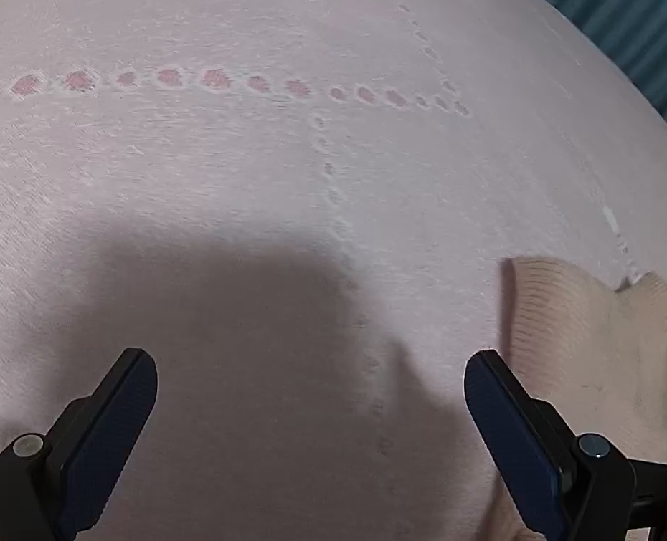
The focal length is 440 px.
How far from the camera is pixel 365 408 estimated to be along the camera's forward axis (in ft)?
0.500

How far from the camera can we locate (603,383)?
214 mm

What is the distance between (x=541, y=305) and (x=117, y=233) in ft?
0.640

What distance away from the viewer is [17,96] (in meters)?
0.142

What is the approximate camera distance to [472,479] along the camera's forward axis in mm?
156

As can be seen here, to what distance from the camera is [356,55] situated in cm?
27.7

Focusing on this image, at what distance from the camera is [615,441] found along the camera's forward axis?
0.197 metres

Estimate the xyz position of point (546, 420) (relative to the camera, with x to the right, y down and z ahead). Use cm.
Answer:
(4.5, 3.2, 8.2)

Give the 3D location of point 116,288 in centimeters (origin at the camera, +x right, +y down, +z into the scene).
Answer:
(-6.9, 0.7, 13.0)

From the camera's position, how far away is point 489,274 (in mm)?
221

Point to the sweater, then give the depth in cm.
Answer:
(604,334), 23.7 cm

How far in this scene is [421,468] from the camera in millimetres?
150

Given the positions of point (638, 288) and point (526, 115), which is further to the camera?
point (526, 115)

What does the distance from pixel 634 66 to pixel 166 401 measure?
216.4 cm

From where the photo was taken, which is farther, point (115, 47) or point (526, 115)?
point (526, 115)

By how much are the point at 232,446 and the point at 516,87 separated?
0.433 m

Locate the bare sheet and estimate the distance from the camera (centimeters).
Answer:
(174,169), 16.4 centimeters

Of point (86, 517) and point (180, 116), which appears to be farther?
point (180, 116)

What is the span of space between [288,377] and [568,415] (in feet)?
0.465
